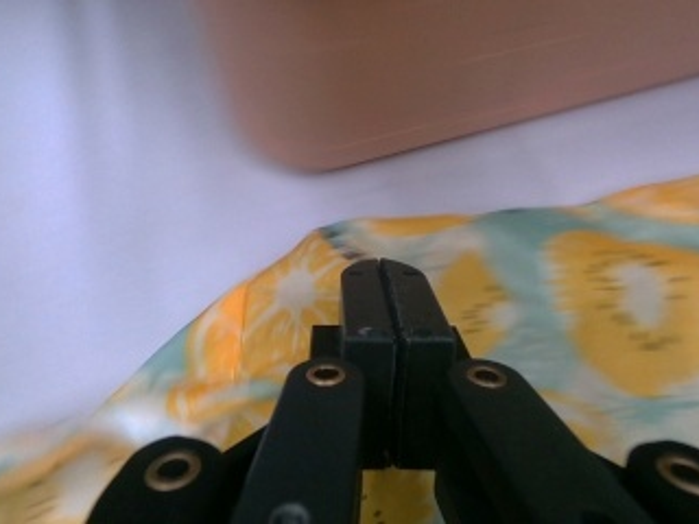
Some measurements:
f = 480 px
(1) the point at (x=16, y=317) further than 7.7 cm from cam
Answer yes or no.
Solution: Yes.
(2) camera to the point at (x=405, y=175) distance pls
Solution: It's about 16 cm away.
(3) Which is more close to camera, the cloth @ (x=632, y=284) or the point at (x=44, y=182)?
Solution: Pretty sure it's the cloth @ (x=632, y=284).
